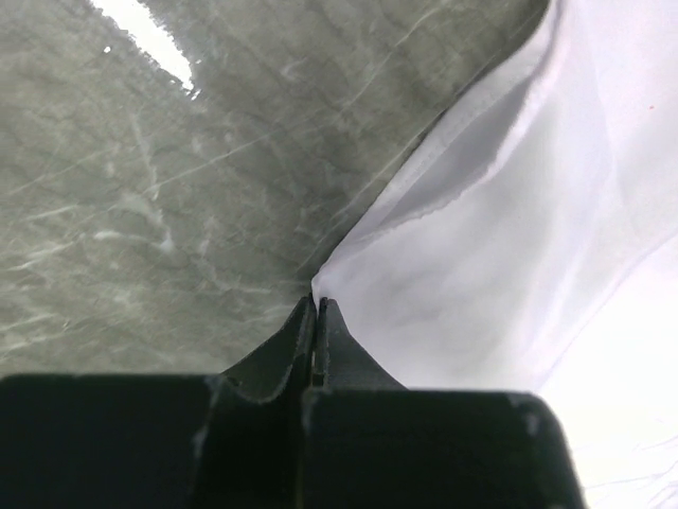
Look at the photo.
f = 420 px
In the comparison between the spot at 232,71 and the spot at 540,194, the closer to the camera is the spot at 232,71.
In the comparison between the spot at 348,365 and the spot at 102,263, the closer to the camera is the spot at 348,365.
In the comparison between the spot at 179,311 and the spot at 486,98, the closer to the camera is the spot at 486,98.
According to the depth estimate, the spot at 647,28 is 12 cm from the camera.
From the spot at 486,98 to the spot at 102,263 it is 14 cm.
